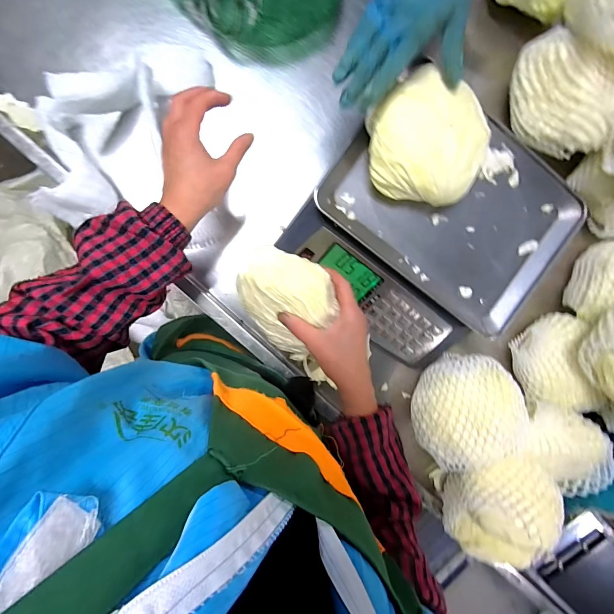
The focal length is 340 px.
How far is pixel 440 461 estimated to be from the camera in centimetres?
53.2

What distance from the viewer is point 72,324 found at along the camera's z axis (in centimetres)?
30.7

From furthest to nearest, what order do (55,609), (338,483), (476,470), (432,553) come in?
(432,553), (476,470), (338,483), (55,609)

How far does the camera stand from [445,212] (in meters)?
0.468

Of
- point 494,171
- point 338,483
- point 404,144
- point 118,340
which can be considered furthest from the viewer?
point 494,171

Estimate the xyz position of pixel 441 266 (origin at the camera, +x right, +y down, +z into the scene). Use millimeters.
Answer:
(189, -56, 477)

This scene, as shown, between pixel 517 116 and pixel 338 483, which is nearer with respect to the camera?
pixel 338 483

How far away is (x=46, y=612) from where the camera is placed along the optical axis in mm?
116

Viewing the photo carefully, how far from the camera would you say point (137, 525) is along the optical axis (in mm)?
150

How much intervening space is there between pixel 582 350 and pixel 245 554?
1.884 feet

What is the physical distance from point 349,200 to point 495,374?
34.9 cm

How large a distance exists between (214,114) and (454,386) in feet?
1.863

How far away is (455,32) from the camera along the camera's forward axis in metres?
0.345

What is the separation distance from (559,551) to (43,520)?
75.8 centimetres

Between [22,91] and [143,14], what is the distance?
20.3 centimetres

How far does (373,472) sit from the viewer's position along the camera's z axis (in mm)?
349

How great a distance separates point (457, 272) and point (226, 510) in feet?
1.408

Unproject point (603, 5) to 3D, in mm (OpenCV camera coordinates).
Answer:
(365, -371, 419)

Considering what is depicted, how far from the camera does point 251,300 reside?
426 mm

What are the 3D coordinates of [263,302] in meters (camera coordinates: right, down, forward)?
(-0.053, -0.006, 0.415)

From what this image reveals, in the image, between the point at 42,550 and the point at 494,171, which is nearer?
the point at 42,550

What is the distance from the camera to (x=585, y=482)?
1.826ft

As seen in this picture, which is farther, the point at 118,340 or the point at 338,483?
the point at 118,340
